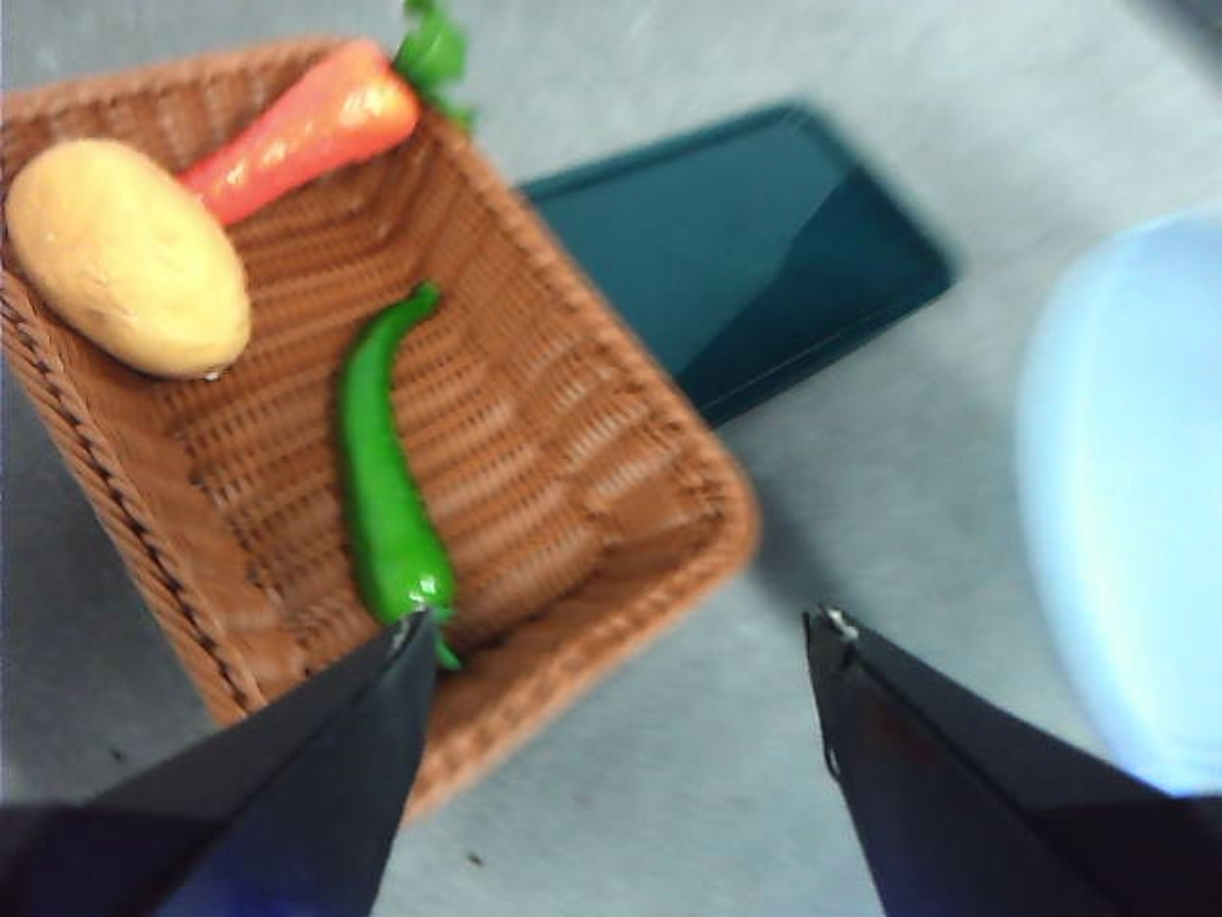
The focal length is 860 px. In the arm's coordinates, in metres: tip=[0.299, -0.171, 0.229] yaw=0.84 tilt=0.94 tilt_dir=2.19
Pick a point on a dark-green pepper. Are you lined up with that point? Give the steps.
Dark-green pepper: at (386, 488)
Spot straight below the gripper: (459, 838)
Gap right in the picture: about -0.042 m
Gap up in the picture: about 0.109 m
Picture right, in the arm's axes = (cos(yaw), sin(yaw)) = (cos(0.84), sin(0.84)) = (0.667, 0.745)
Picture up, in the arm's axes = (-sin(yaw), cos(yaw)) = (-0.745, 0.667)
Move = gap right * picture right + gap up * picture up = -0.042 * (0.667, 0.745) + 0.109 * (-0.745, 0.667) = (-0.109, 0.041) m
Target = tip + move = (0.299, -0.171) + (-0.109, 0.041) = (0.190, -0.130) m
Distance to move = sqrt((-0.109)^2 + 0.041^2) = 0.116 m
Lined up (within 0.02 m)? 0.116 >= 0.02, so no
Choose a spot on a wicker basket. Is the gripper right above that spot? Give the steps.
Wicker basket: at (631, 440)
Spot straight below the gripper: (459, 838)
Gap right in the picture: about 0.049 m
Gap up in the picture: about 0.142 m
Picture right, in the arm's axes = (cos(yaw), sin(yaw)) = (cos(0.84), sin(0.84)) = (0.667, 0.745)
Picture up, in the arm's axes = (-sin(yaw), cos(yaw)) = (-0.745, 0.667)
Move = gap right * picture right + gap up * picture up = 0.049 * (0.667, 0.745) + 0.142 * (-0.745, 0.667) = (-0.073, 0.131) m
Target = tip + move = (0.299, -0.171) + (-0.073, 0.131) = (0.226, -0.040) m
Distance to move = sqrt((-0.073)^2 + 0.131^2) = 0.150 m
Lined up (within 0.02 m)? 0.150 >= 0.02, so no
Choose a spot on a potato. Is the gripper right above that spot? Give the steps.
Potato: at (132, 258)
Spot straight below the gripper: (459, 838)
Gap right in the picture: about -0.133 m
Gap up in the picture: about 0.163 m
Picture right, in the arm's axes = (cos(yaw), sin(yaw)) = (cos(0.84), sin(0.84)) = (0.667, 0.745)
Picture up, in the arm's axes = (-sin(yaw), cos(yaw)) = (-0.745, 0.667)
Move = gap right * picture right + gap up * picture up = -0.133 * (0.667, 0.745) + 0.163 * (-0.745, 0.667) = (-0.210, 0.010) m
Target = tip + move = (0.299, -0.171) + (-0.210, 0.010) = (0.089, -0.161) m
Distance to move = sqrt((-0.210)^2 + 0.010^2) = 0.210 m
Lined up (within 0.02 m)? 0.210 >= 0.02, so no
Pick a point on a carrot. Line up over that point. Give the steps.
Carrot: at (308, 130)
Spot straight below the gripper: (459, 838)
Gap right in the picture: about -0.093 m
Gap up in the picture: about 0.250 m
Picture right, in the arm's axes = (cos(yaw), sin(yaw)) = (cos(0.84), sin(0.84)) = (0.667, 0.745)
Picture up, in the arm's axes = (-sin(yaw), cos(yaw)) = (-0.745, 0.667)
Move = gap right * picture right + gap up * picture up = -0.093 * (0.667, 0.745) + 0.250 * (-0.745, 0.667) = (-0.248, 0.097) m
Target = tip + move = (0.299, -0.171) + (-0.248, 0.097) = (0.051, -0.074) m
Distance to move = sqrt((-0.248)^2 + 0.097^2) = 0.266 m
Lined up to begin with (within 0.02 m)? 0.266 >= 0.02, so no
